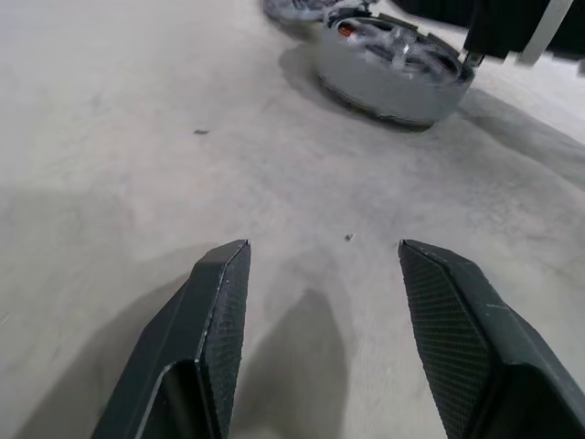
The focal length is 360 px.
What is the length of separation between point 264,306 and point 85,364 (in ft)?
0.163

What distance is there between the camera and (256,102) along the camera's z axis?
0.188 m

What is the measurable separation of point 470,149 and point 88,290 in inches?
8.41

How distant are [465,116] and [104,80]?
8.86 inches

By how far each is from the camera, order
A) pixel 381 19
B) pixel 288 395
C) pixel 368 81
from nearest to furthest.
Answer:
pixel 288 395 < pixel 368 81 < pixel 381 19

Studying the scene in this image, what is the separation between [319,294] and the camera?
0.389ft

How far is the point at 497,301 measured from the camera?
6.8 centimetres

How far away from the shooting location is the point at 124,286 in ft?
0.349

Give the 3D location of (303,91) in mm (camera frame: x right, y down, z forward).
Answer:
(6, -76, 211)

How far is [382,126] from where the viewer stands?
208 millimetres

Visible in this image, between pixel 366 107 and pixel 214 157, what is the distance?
9.9cm

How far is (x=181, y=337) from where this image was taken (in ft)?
0.206

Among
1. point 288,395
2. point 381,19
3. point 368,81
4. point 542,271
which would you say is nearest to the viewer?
point 288,395

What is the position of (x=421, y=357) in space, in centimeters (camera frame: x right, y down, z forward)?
(3.5, 3.8, 9.8)

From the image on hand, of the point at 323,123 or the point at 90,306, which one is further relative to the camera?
the point at 323,123

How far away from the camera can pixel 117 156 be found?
0.141m

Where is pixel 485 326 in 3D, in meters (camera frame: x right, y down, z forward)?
(0.034, 0.019, 0.062)

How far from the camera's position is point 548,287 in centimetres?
15.3

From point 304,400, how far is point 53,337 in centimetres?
6.8

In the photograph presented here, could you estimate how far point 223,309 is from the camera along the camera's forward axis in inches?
2.96

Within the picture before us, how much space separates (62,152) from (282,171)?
0.087 metres

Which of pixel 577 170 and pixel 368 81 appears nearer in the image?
pixel 368 81

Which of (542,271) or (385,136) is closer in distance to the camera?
(542,271)
